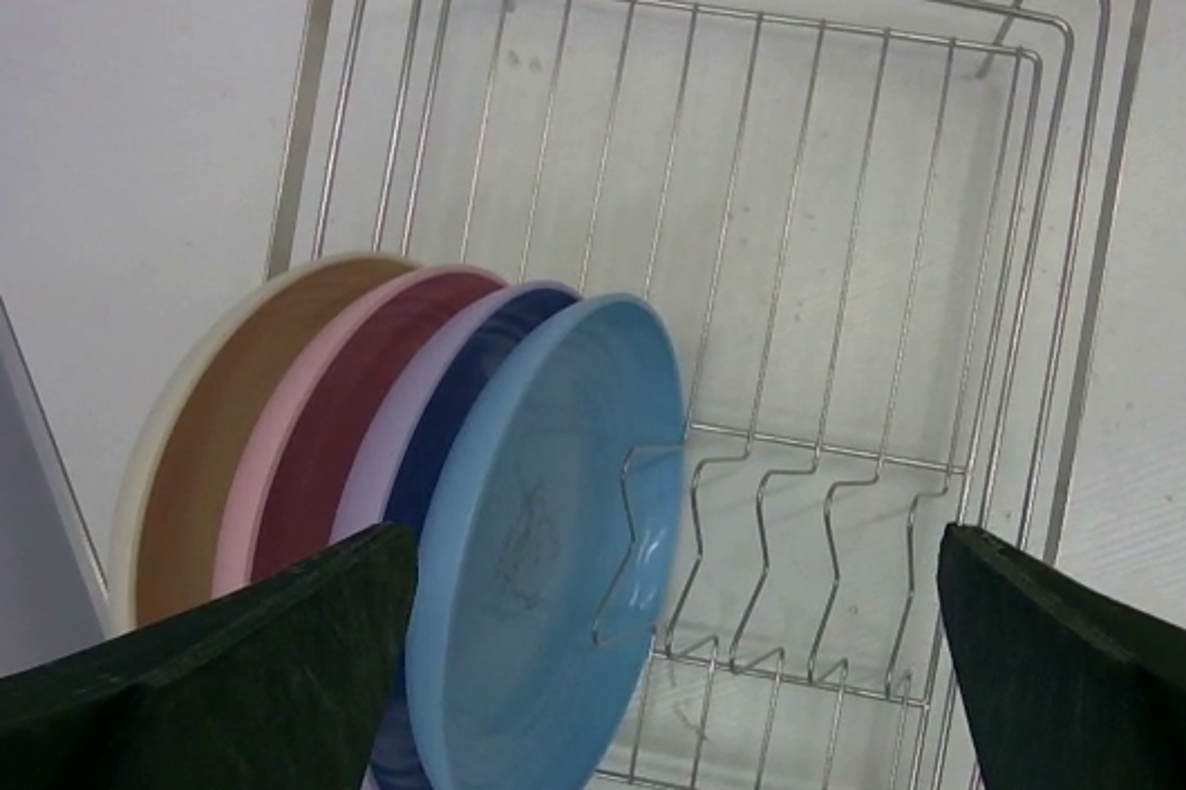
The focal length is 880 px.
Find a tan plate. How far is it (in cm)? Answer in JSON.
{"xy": [204, 412], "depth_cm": 23.9}
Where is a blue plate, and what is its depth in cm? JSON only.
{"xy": [518, 701], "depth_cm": 31.1}
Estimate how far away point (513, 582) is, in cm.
30.8
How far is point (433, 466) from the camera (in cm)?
24.1
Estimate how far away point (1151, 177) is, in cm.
40.8
